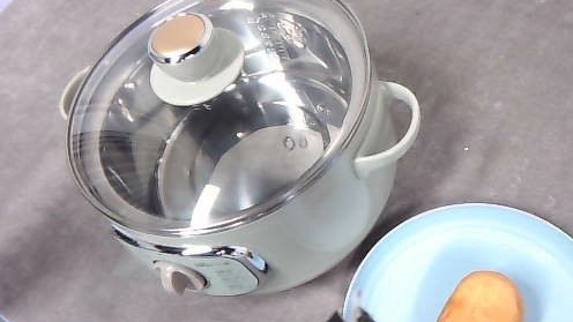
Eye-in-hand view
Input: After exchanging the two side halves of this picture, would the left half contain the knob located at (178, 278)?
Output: no
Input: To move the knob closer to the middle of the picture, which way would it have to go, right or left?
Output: right
